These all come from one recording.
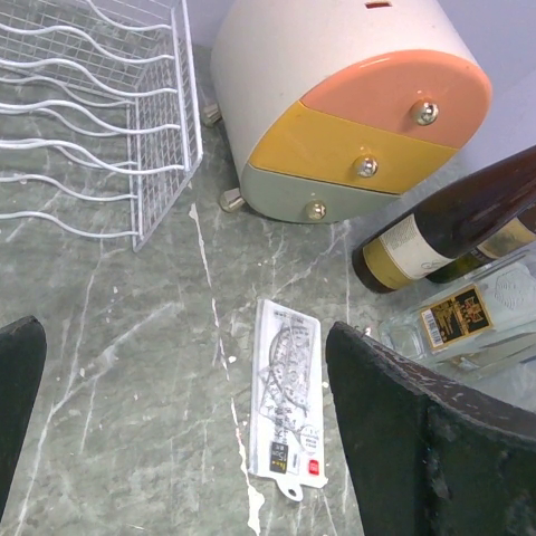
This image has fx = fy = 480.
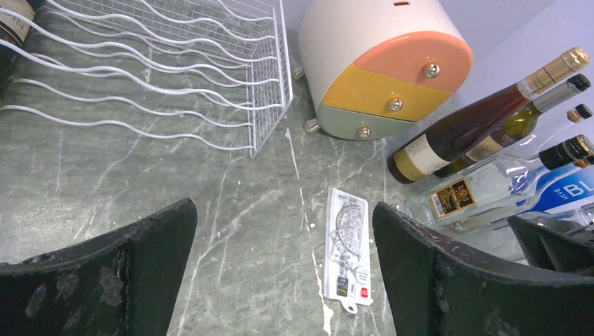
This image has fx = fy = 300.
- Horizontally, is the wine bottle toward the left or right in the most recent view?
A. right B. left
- A.
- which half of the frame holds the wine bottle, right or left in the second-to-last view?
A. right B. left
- A.
